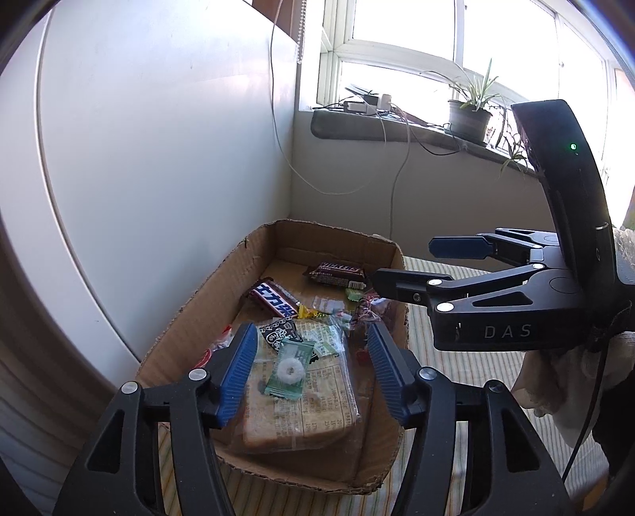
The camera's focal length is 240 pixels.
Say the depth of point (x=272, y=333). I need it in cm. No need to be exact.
It's roughly 18 cm from the lens.
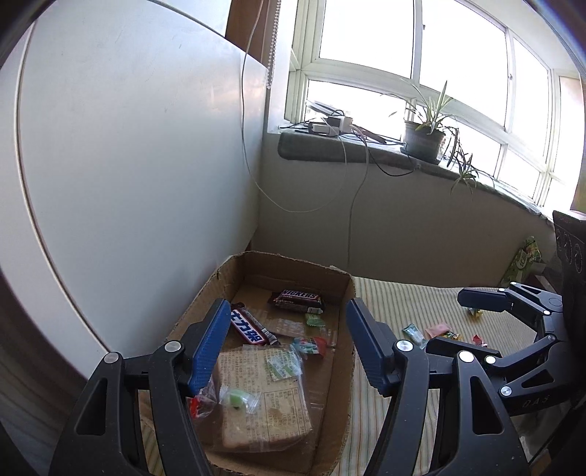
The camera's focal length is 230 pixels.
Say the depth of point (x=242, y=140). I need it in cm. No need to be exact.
It's roughly 45 cm from the lens.
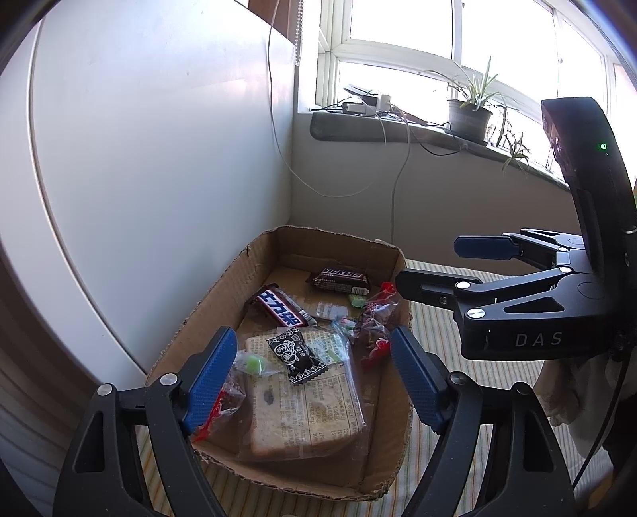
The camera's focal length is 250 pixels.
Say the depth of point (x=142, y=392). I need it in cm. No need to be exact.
It's roughly 6 cm from the lens.
